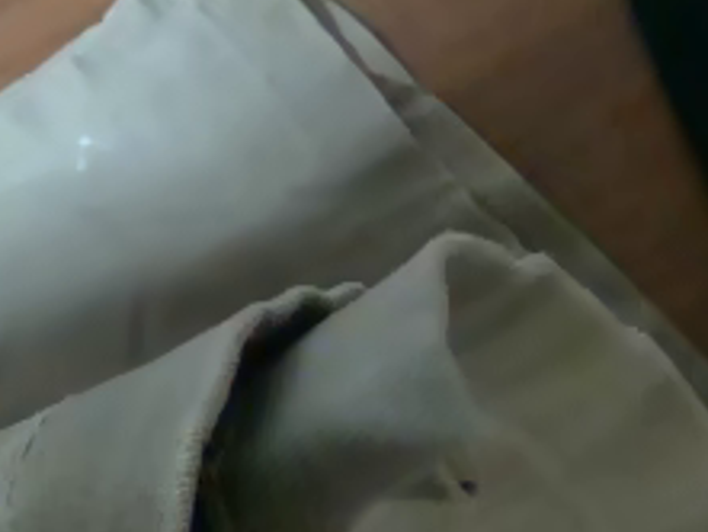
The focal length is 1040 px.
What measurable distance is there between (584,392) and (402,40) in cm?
8.8

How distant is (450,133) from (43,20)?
12.0 cm

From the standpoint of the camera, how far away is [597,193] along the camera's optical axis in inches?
8.20

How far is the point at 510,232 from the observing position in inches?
8.35

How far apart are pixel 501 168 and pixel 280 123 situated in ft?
0.169

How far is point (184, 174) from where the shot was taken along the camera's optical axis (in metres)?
0.241

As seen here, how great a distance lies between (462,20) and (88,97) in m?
0.094

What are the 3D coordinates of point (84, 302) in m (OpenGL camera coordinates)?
(-0.064, -0.009, -0.243)

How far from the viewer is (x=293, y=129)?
0.234m

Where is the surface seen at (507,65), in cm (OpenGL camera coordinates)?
(3.2, 4.2, -22.1)

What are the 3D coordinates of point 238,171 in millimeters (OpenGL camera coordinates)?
(-27, 22, -236)

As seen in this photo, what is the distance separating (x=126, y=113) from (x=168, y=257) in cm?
3.9

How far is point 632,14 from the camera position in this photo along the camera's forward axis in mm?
214

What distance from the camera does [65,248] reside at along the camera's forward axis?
0.248 m

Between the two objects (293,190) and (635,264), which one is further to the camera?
(293,190)

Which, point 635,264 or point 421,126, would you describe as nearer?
point 635,264

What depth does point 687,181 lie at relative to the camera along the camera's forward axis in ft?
0.667

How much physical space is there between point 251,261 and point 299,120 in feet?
0.111

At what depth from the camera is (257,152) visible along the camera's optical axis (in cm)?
23.5

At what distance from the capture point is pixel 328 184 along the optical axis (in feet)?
0.750
